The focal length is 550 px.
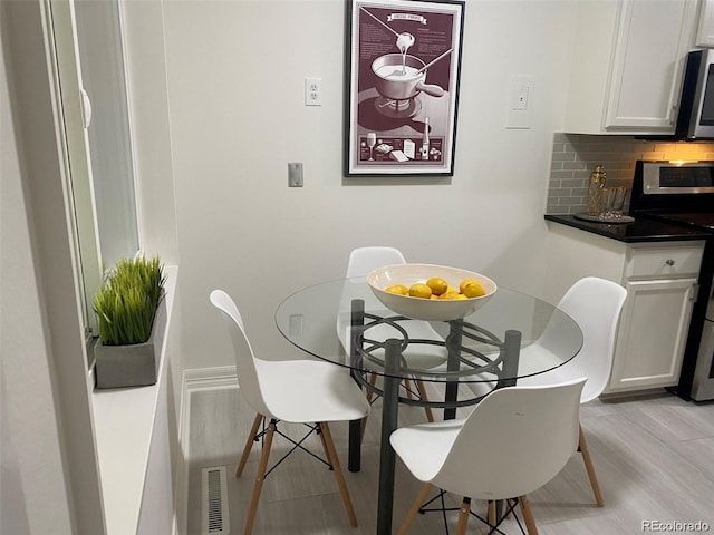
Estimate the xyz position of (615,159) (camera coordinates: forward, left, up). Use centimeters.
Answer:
(324, -152, 63)

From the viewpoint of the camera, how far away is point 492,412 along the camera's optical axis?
1.33 meters

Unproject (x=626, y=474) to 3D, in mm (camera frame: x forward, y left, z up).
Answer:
(2328, -1139, -875)

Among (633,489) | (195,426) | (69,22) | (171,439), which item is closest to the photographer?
(69,22)

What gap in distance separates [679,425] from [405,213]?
5.70ft

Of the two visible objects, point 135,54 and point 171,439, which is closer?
point 171,439

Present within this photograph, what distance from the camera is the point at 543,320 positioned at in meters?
2.12

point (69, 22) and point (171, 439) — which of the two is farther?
point (171, 439)

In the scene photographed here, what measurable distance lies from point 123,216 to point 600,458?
225 centimetres

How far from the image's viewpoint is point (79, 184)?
142 centimetres

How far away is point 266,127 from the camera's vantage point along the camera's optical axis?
8.89 ft

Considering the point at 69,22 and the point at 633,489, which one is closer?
the point at 69,22

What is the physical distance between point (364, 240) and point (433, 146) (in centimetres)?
62

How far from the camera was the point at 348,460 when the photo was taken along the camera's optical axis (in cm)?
235

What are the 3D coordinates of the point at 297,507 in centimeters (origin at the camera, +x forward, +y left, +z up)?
(210, 23, -92)

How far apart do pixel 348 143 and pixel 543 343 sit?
1.44m

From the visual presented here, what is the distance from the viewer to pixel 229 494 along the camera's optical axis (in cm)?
214

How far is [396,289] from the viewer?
1888 millimetres

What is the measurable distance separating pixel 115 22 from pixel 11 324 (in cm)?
197

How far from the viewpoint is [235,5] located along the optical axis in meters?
2.54

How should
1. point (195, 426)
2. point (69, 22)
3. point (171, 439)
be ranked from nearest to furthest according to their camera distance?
point (69, 22) → point (171, 439) → point (195, 426)

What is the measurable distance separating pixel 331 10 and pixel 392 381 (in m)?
1.85

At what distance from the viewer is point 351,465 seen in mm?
2305
